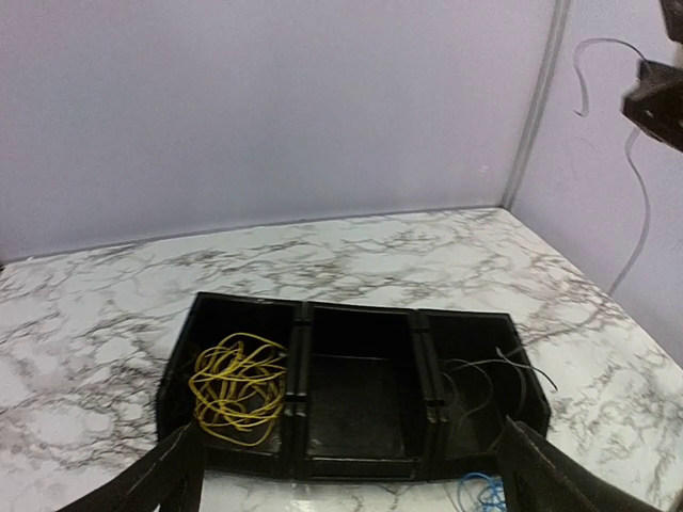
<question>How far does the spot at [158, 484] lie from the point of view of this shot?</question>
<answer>66 millimetres.</answer>
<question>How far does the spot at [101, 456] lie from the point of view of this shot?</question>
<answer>267 millimetres.</answer>
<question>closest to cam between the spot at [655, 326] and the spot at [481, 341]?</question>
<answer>The spot at [481, 341].</answer>
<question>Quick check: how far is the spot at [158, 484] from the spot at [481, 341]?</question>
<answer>405 millimetres.</answer>
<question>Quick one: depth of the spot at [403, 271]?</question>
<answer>582 millimetres.</answer>
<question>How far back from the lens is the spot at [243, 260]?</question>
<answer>555 millimetres.</answer>
